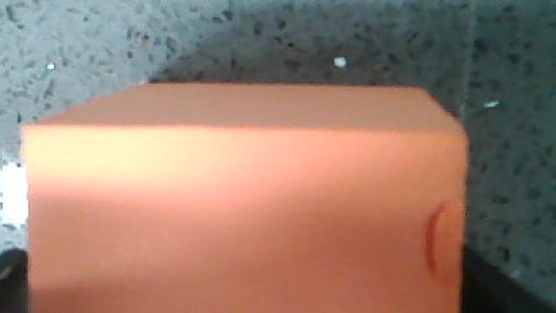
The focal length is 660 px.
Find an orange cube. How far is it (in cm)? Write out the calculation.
Location: (247, 244)
Edge pixels: (30, 268), (459, 268)
Size in pixels = 459 − 30 = 429 px
Real size ≈ 5.8 cm
Distance from the camera = focal length × real size / size in pixels = 660 × 5.8 / 429 = 8.9 cm
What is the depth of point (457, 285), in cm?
8.8
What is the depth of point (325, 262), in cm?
8.9
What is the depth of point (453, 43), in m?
0.141
